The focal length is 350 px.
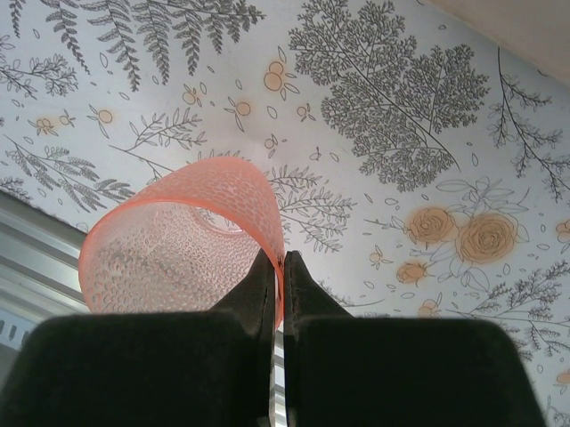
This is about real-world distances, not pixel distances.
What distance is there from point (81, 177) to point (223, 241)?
0.383 feet

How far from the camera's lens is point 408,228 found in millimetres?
241

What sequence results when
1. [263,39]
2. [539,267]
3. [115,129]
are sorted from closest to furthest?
[263,39]
[115,129]
[539,267]

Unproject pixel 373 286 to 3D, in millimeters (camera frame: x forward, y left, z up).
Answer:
(261, -65, -56)

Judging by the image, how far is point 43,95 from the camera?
218 millimetres

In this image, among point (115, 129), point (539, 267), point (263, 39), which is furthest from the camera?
point (539, 267)

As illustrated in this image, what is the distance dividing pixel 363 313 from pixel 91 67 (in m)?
0.252

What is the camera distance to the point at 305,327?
0.040 meters

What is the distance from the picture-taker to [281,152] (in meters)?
0.225

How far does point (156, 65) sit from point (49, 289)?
0.201 m

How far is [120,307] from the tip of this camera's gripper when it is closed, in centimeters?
6.9

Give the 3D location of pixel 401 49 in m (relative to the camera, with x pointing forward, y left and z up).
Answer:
(0.197, -0.065, 0.092)

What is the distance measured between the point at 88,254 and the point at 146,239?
0.114ft

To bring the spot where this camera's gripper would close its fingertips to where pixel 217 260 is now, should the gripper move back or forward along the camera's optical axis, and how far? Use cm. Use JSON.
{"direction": "forward", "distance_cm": 4.3}

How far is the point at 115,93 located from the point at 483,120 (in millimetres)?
226

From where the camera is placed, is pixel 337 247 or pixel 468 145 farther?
pixel 337 247

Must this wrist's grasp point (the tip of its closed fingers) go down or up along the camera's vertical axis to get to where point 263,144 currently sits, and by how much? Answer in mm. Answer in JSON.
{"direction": "up", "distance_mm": 62}

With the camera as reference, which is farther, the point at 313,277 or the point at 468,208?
the point at 313,277

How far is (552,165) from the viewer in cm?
21.9

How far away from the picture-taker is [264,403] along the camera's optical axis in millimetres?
70

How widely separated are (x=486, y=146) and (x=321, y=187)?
10.5 cm

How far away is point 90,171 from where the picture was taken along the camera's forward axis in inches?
9.33

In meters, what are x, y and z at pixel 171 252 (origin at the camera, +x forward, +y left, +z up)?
(0.176, 0.058, -0.020)

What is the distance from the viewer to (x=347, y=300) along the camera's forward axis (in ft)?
0.876

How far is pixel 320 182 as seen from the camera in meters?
0.231

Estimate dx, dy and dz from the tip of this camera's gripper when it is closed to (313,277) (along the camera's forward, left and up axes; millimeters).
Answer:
(111, -22, -29)

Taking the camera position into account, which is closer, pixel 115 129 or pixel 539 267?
pixel 115 129
